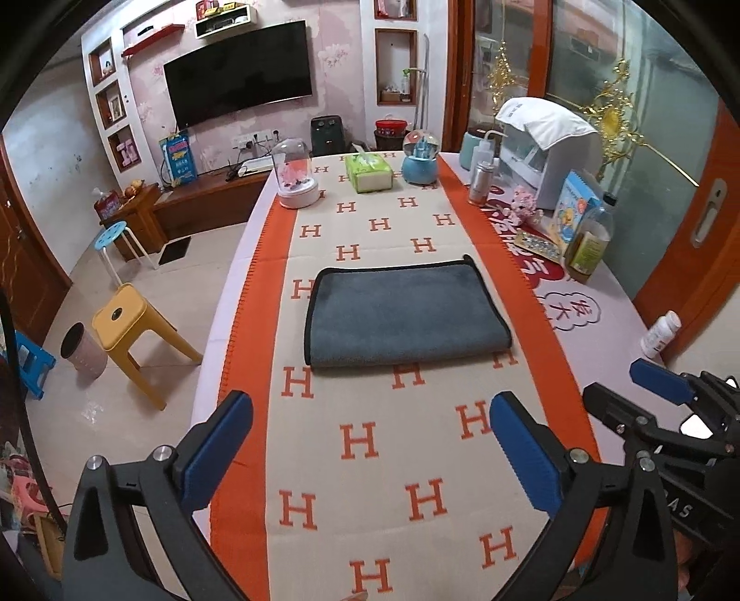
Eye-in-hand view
In the comparison between point (x=391, y=85) and the towel at (x=403, y=315), the closer to the camera is the towel at (x=403, y=315).
In the comparison between point (x=348, y=80) and the desk at (x=601, y=333), the closer to the camera is the desk at (x=601, y=333).
In the comparison between point (x=337, y=207) and point (x=189, y=240), the closer to the camera is point (x=337, y=207).
In the comparison between point (x=218, y=96) and point (x=278, y=172), the closer to the camera is point (x=278, y=172).
The z-distance from the camera to point (x=357, y=224) is 59.9 centimeters.
Straight-line distance, the desk at (x=601, y=333) to point (x=337, y=207): 63.8 centimeters.
